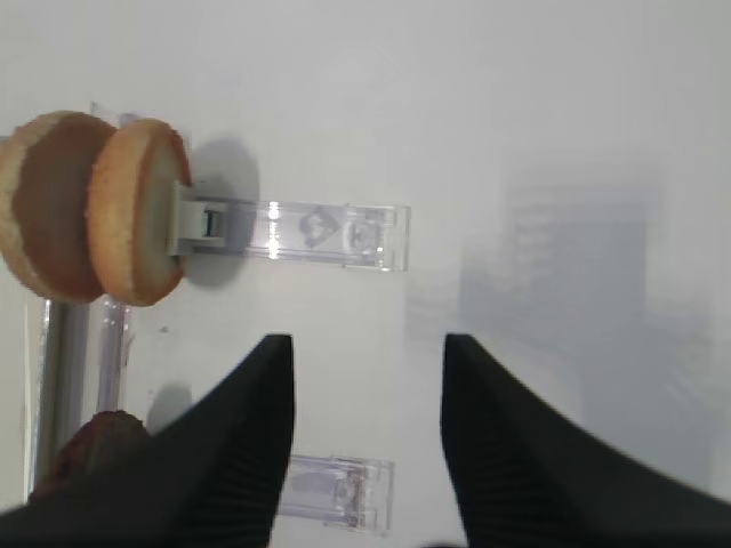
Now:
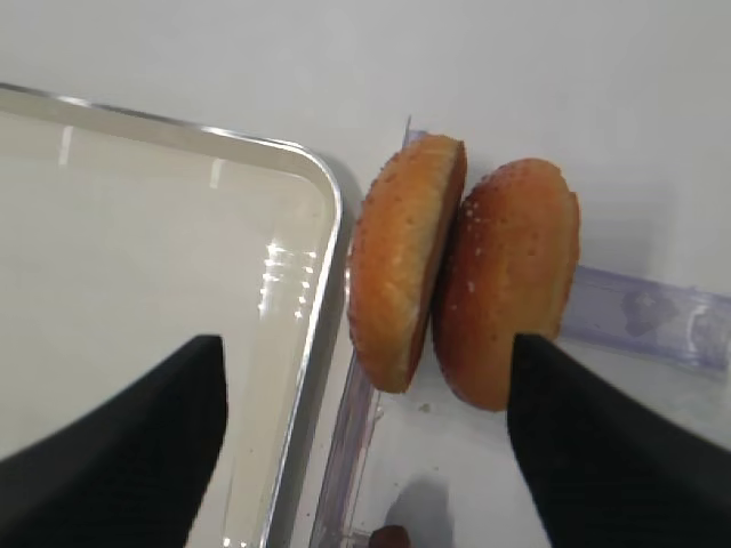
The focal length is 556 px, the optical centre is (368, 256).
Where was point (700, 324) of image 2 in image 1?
[356, 232]
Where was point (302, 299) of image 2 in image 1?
hidden
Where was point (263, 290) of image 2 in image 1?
hidden
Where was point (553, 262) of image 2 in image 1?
[128, 185]
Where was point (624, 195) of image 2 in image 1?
[290, 141]
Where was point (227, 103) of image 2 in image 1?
out of view
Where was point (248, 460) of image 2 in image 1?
[35, 390]
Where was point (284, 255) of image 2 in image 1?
hidden
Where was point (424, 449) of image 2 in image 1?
[167, 360]
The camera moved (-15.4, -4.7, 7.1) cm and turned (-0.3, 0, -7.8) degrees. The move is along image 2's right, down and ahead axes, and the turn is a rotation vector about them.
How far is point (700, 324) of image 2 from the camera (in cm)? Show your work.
Match in image 1: (356, 232)
Lens distortion: small
Without the rotation = (356, 232) rotated by (0.3, 0, 7.8) degrees = (360, 228)
Shift in x = 360 − 700 = -340 px
Pixels from centre = 360 − 368 = -8 px
Depth = (focal length × move right − pixels from centre × move ahead) / shift = (556 × (-15.4) − (-8) × 7.1) / (-340) = (-8562.4 − (-56.8)) / (-340) = -8505.6 / (-340) = 25.0 cm
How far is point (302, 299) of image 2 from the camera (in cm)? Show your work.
Match in image 1: hidden, so can't triangulate
Depth ≈ 27.2 cm
